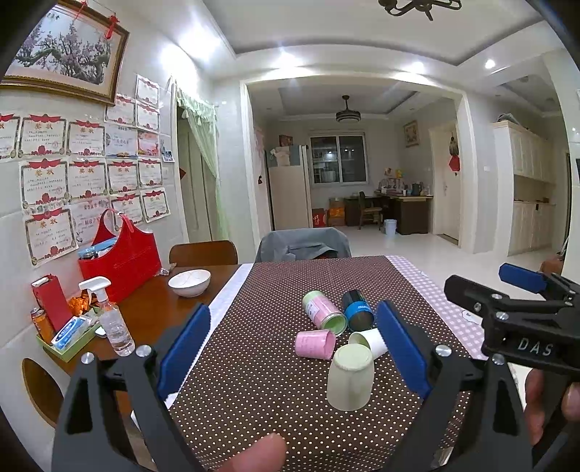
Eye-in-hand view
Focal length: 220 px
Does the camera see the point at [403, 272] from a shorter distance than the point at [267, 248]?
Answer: yes
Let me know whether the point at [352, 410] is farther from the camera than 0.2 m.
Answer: yes
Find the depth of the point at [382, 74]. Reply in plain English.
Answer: I'd estimate 2.05 m.
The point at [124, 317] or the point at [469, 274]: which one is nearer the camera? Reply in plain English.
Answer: The point at [124, 317] is nearer.
